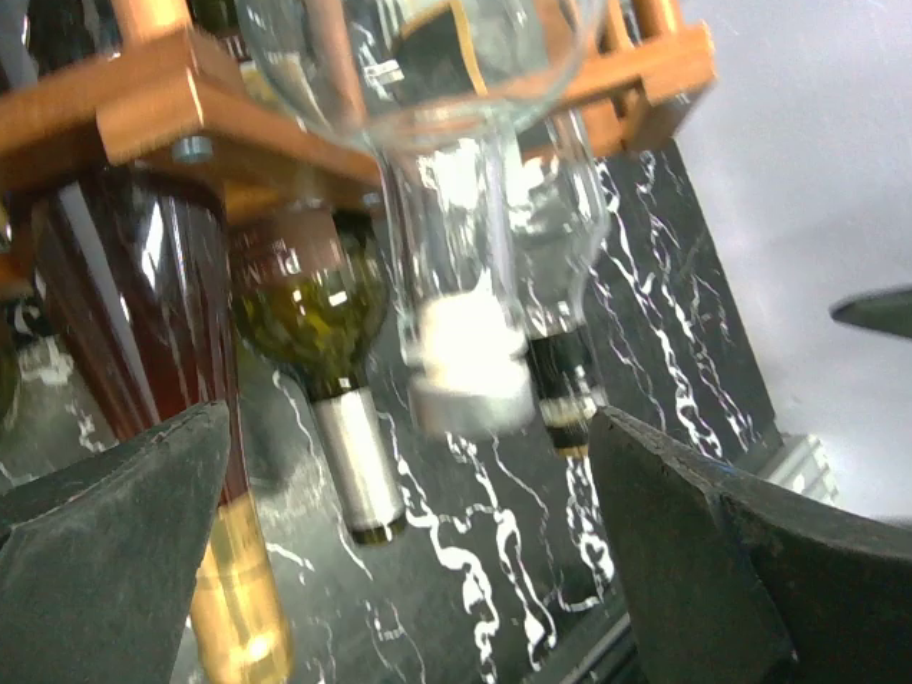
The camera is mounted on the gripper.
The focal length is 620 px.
Distance from the claw tips to the wine bottle at (311, 293) is estimated at 12cm.
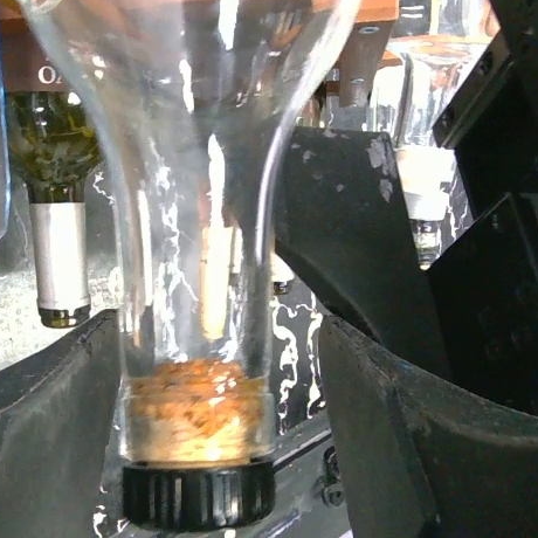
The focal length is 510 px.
Distance from the claw tips to the wine bottle at (55, 157) is estimated at 16cm.
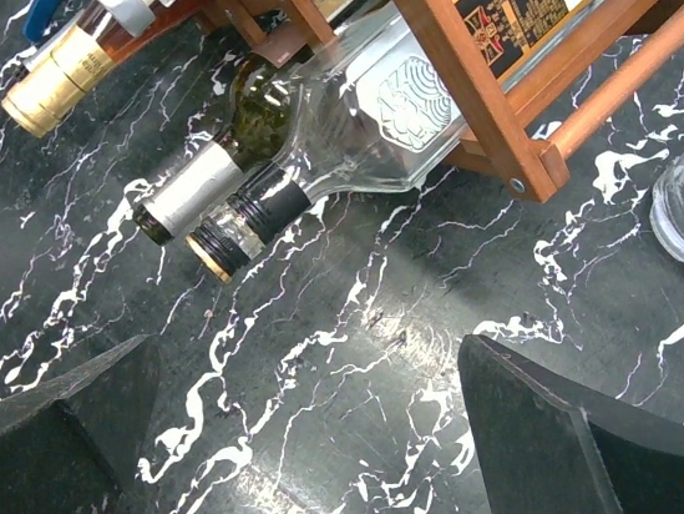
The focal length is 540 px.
Distance from the claw tips to the wine bottle at (145, 1) is estimated at 16cm.
